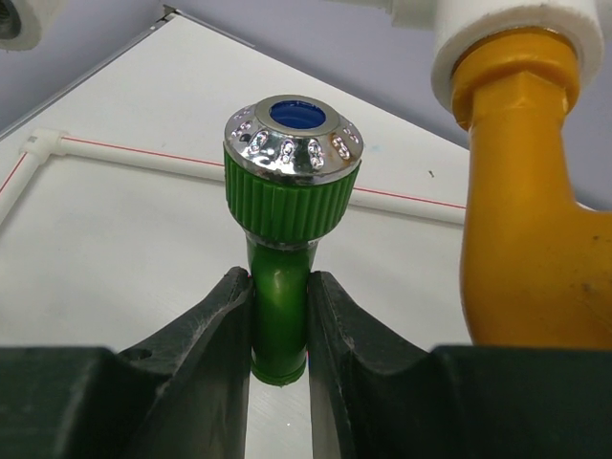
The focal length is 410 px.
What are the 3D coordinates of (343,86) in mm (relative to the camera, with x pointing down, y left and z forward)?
(-228, -60, 660)

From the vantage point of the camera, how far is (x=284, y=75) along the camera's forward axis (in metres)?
0.65

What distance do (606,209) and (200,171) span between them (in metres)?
0.54

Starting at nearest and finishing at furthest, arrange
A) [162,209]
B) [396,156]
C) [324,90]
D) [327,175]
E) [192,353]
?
[192,353]
[327,175]
[162,209]
[396,156]
[324,90]

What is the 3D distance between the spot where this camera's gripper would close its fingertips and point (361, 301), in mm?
335

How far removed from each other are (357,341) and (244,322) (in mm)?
42

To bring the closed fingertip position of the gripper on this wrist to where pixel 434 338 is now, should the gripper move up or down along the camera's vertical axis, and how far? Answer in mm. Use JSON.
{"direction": "down", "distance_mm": 100}

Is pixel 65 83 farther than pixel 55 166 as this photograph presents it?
Yes

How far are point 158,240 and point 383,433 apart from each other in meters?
0.47

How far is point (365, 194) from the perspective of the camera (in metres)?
0.53

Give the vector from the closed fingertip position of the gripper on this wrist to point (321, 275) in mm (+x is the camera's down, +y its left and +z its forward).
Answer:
(-2, -14, -13)

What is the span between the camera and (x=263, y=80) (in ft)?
2.11

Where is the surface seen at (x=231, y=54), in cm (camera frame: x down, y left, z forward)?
(-28.7, 12.2, 67.1)

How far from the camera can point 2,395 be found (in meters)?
0.03

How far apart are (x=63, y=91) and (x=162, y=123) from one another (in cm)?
19.4

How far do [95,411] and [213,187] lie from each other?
1.681 ft

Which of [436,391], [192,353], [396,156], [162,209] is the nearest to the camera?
[436,391]

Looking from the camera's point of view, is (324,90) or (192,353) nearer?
(192,353)

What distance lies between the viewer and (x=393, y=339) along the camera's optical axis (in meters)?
0.09

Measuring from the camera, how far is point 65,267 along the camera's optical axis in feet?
1.53

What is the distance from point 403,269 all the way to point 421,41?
11.59 inches

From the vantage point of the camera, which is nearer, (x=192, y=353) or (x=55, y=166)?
(x=192, y=353)

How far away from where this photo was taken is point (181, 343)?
0.08 metres

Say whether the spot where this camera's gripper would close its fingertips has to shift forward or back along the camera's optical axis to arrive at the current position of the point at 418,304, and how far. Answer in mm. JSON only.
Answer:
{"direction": "forward", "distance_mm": 322}

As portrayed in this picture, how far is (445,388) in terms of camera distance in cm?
3.7

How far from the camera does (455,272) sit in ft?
1.62

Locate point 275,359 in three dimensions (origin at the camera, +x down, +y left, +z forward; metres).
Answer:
(0.042, 0.010, 0.133)
